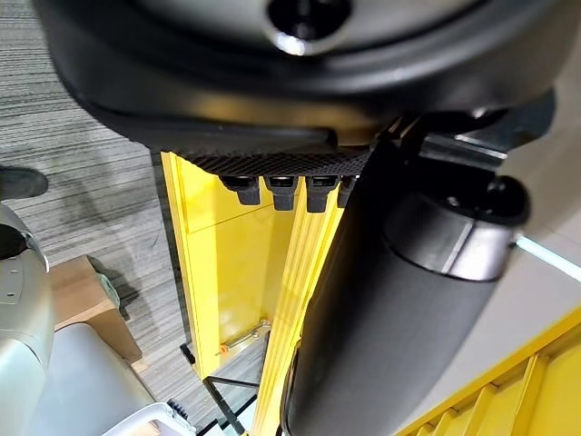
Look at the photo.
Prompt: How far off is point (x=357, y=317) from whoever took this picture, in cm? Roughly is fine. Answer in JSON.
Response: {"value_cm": 7}

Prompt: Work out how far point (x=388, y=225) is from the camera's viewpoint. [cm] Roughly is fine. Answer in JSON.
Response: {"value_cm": 6}

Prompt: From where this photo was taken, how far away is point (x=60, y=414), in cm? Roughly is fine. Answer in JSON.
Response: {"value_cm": 51}

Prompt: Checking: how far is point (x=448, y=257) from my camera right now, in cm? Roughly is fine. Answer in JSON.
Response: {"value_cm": 5}

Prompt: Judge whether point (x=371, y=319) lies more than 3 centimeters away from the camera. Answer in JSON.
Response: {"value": true}

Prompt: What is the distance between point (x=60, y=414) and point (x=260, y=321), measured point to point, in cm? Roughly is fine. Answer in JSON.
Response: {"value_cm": 77}

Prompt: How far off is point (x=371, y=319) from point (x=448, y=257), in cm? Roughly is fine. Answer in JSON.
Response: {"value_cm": 2}

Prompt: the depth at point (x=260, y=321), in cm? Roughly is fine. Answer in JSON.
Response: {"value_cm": 123}

